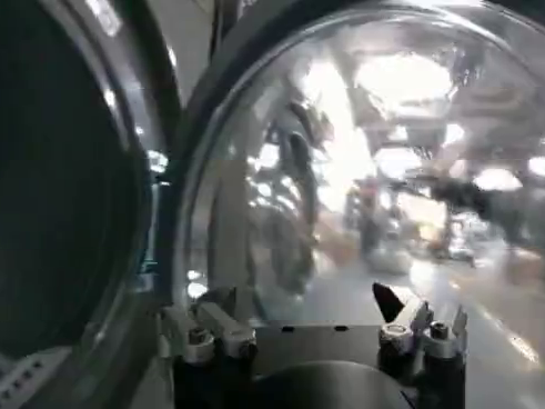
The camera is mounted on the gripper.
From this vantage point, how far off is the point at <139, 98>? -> 41.6 centimeters
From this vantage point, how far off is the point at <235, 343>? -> 13.9 centimeters
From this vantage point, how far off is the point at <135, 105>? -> 41.4 centimeters
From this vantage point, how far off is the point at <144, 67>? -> 41.5 centimeters
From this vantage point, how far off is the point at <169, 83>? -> 44.1 centimeters
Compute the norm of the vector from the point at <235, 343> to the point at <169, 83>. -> 37.6 centimeters
